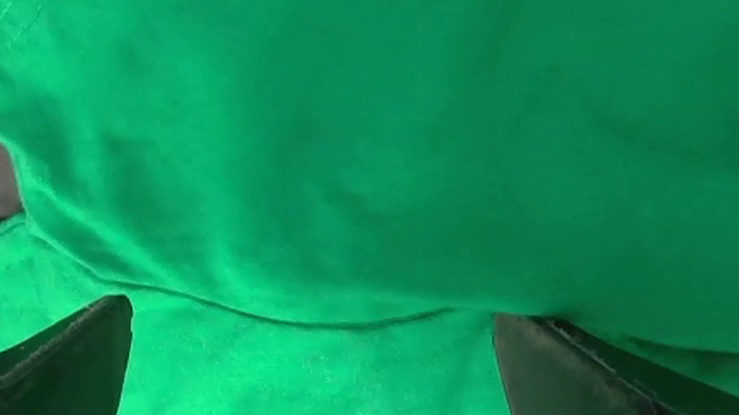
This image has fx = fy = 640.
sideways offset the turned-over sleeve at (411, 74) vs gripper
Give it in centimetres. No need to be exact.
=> right 2
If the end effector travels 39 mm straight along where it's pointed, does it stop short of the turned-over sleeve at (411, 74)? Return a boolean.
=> false
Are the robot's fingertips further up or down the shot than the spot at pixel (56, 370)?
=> up
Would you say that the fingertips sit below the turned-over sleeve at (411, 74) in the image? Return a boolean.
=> true
